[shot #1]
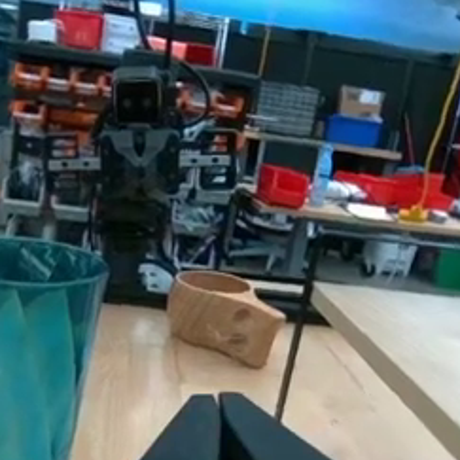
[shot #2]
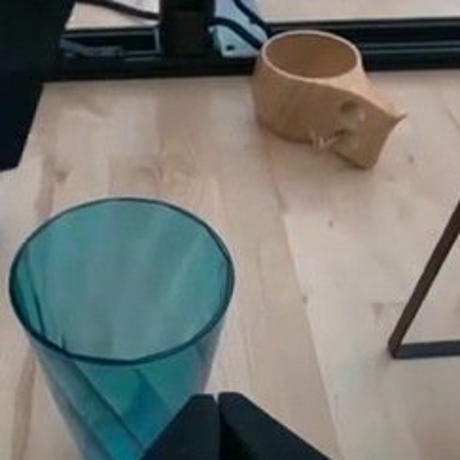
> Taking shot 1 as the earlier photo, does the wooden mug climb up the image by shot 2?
yes
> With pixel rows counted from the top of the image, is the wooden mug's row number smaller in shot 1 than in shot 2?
no
